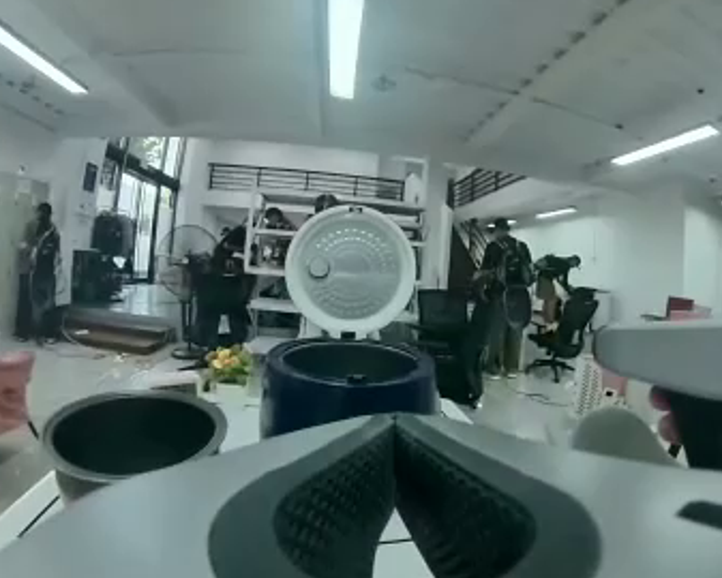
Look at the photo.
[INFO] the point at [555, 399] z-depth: 2.8 metres
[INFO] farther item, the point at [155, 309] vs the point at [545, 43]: The point at [155, 309]
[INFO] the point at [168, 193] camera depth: 4.9 metres
